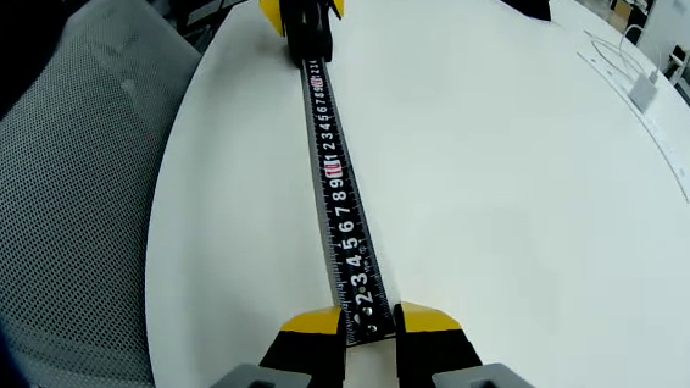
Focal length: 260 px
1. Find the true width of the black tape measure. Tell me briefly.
2.5 centimetres wide.
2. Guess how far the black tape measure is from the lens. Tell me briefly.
Maybe 12.4 centimetres.
